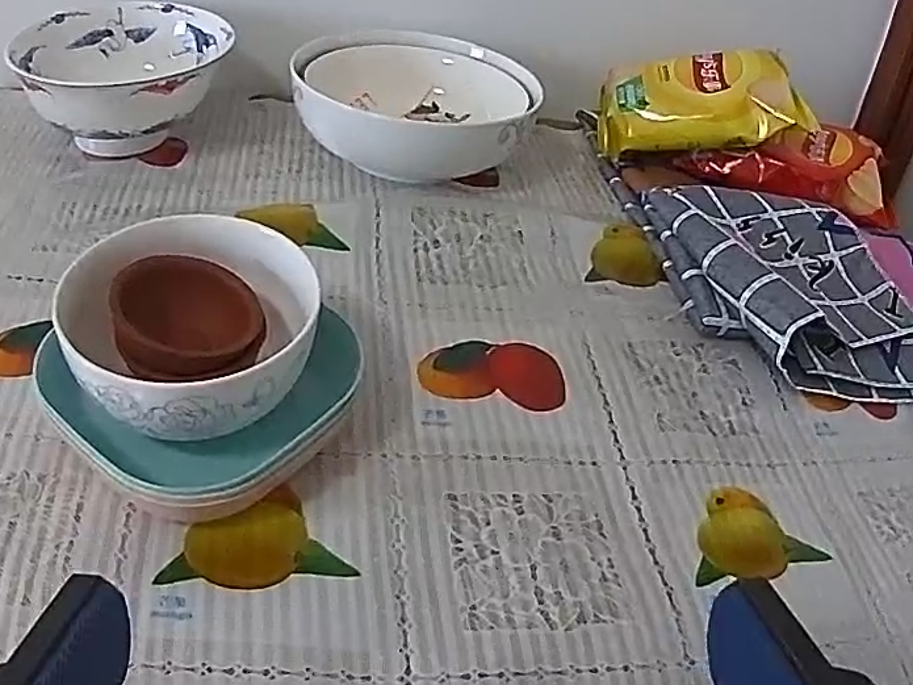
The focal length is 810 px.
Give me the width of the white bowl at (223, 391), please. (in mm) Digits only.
118

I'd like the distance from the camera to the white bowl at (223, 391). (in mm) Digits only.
316

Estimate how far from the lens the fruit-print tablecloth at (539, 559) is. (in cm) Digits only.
35.8

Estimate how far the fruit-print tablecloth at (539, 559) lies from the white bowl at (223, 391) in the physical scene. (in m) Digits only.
0.158

